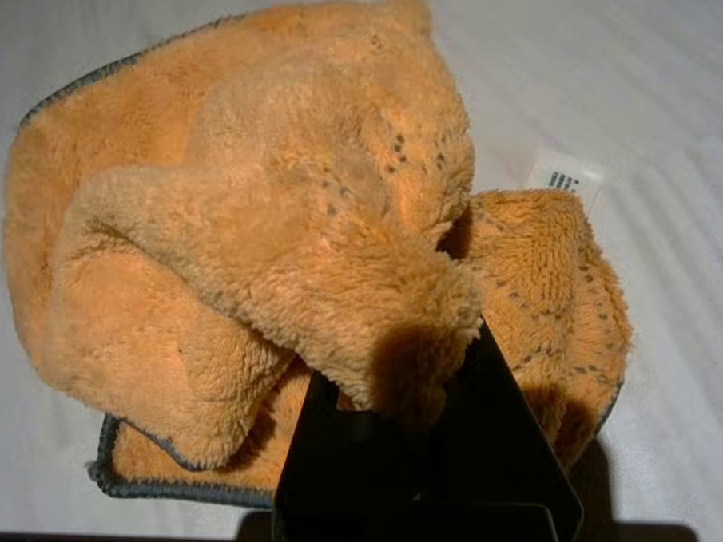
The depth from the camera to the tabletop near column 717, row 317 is 5.7 inches.
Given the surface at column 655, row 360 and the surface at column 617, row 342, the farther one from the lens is the surface at column 655, row 360.
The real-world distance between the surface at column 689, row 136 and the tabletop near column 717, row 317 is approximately 2.3 inches.
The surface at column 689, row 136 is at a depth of 6.5 inches.
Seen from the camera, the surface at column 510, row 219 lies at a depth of 4.8 inches.
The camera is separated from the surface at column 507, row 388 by 3.6 inches.
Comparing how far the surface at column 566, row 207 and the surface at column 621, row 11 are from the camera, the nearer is the surface at column 566, row 207.
